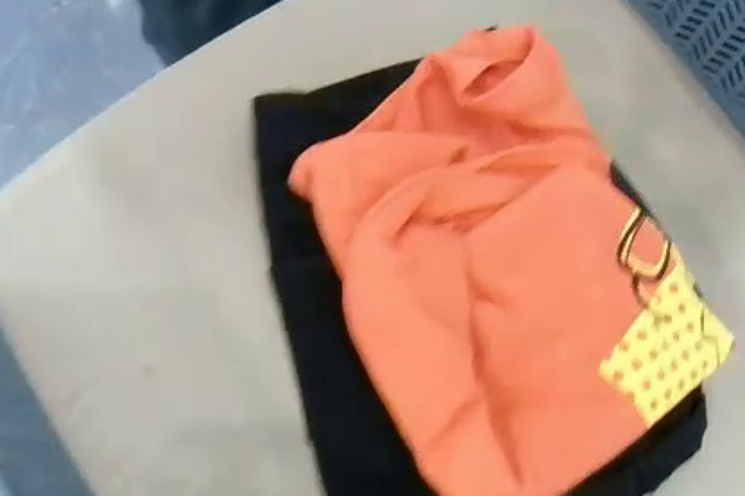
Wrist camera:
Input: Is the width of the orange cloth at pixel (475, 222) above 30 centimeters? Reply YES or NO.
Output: NO.
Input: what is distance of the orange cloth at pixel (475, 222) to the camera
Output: I'd say 362 millimeters.
